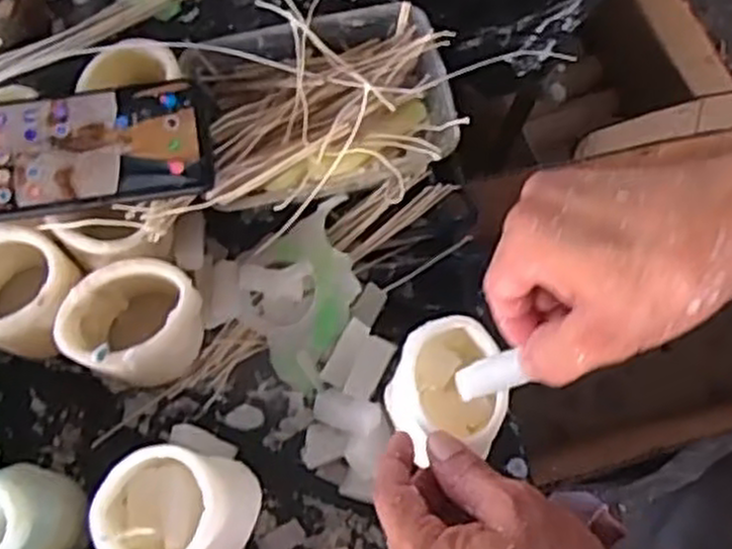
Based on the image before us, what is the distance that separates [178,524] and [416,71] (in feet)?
1.049

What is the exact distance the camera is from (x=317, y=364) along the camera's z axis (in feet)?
1.690

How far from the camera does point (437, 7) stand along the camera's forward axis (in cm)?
55.6

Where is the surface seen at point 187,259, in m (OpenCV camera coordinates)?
(-0.117, -0.010, 0.517)

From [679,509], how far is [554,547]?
600mm

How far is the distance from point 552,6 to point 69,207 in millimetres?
362

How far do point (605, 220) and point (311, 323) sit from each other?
241mm

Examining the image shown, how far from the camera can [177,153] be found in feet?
1.504

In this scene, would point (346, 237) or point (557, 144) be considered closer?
point (346, 237)

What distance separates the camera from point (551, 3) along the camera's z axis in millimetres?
568

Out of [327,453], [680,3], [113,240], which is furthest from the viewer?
[680,3]

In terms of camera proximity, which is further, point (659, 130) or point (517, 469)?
point (659, 130)

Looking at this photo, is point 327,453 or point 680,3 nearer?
point 327,453

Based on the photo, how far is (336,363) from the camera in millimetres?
510

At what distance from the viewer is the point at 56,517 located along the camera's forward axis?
0.431 metres

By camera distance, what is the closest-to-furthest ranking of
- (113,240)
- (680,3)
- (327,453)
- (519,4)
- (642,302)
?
1. (642,302)
2. (113,240)
3. (327,453)
4. (519,4)
5. (680,3)

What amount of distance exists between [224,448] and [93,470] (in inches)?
3.50

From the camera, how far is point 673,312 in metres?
0.318

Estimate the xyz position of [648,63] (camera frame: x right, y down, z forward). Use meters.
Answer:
(0.440, -0.329, 1.239)

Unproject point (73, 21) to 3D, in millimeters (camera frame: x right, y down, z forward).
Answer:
(-202, -174, 539)

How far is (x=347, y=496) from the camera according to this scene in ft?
1.631

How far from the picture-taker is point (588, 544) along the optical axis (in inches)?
13.26

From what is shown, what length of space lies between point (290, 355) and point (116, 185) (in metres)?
0.155
